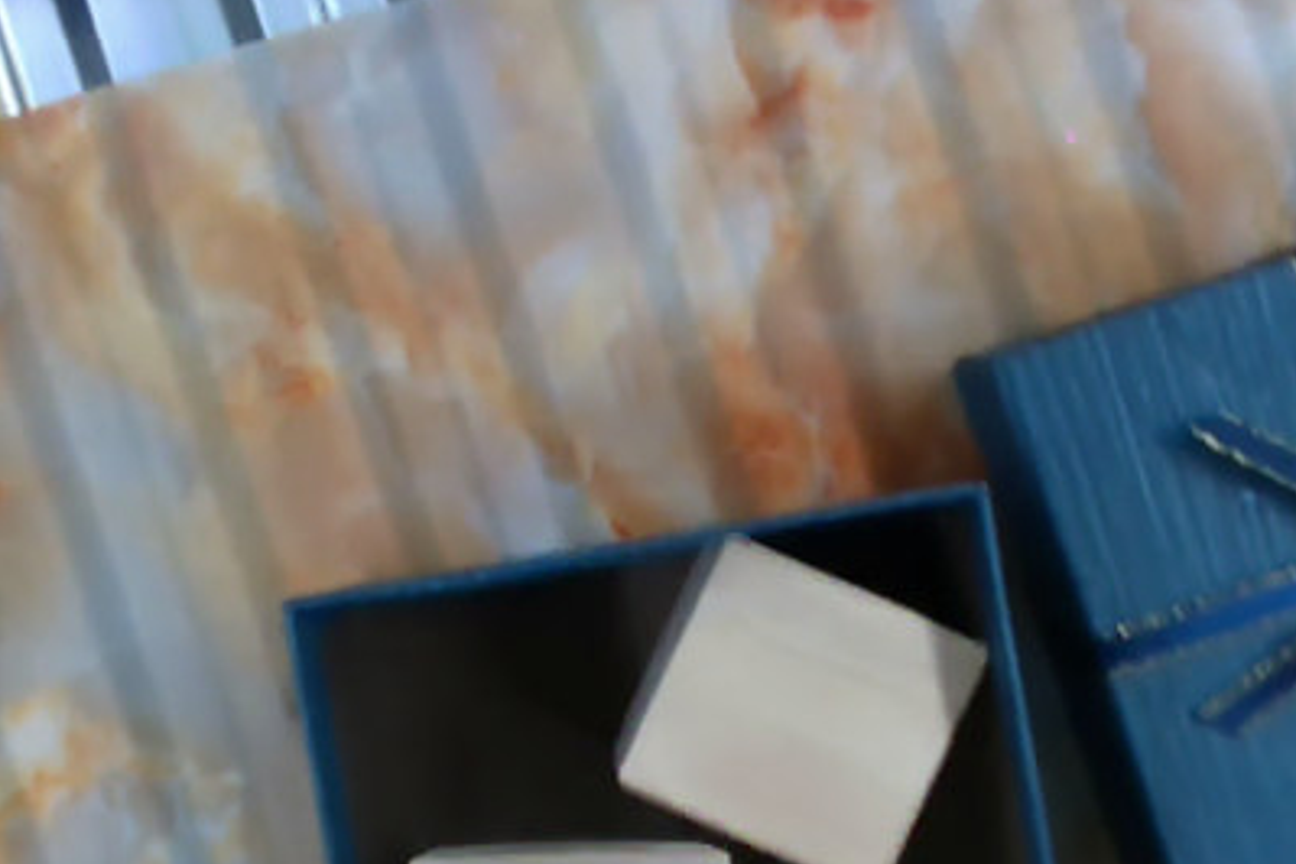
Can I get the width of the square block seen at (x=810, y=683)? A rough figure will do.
The square block seen at (x=810, y=683) is roughly 6 centimetres across.
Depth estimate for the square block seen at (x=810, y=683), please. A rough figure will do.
Measured from the camera, the square block seen at (x=810, y=683) is 31 centimetres away.
